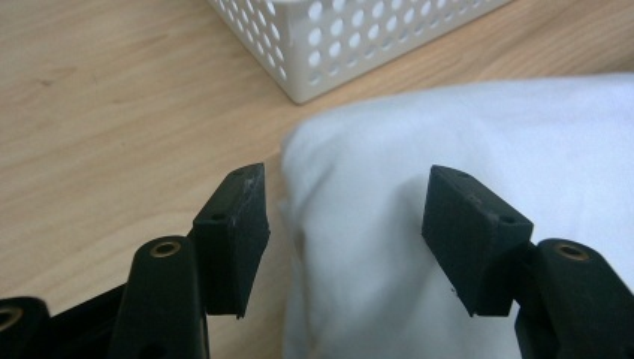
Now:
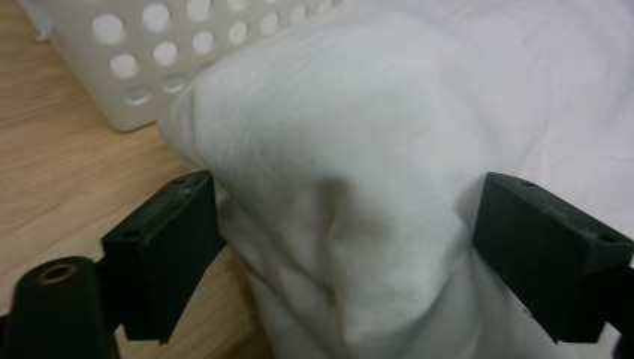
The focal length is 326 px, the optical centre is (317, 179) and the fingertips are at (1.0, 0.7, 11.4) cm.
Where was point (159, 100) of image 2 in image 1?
[323, 81]
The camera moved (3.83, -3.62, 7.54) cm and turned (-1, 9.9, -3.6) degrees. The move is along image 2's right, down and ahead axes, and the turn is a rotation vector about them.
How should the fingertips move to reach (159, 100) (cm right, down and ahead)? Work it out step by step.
Match in image 1: (323, 81)
Lens distortion: small
Corrected for the turn = (323, 81) rotated by (1, -9.9, 3.6) degrees = (273, 73)
Parallax in x = 273 - 159 = 114 px
Pixels from centre = 273 - 317 = -44 px
Depth = (focal length * move right - pixels from centre * move ahead) / parallax = (326 * 3.83 - (-44) * 7.54) / 114 = (1248.58 - (-331.76)) / 114 = 1580.34 / 114 = 13.9 cm
Right of the camera = (x - centre x) * depth / focal length = (159 - 317) * 13.9 / 326 = -6.7 cm
Down from the camera = (y - centre y) * depth / focal length = (100 - 179) * 13.9 / 326 = -3.4 cm
Offset = (right, down, depth) - fingertips = (-6.7, -3.4, 13.9) - (1.0, 0.7, 11.4) = (-7.7, -4.1, 2.5) cm
Would the fingertips close on that exact spot? no
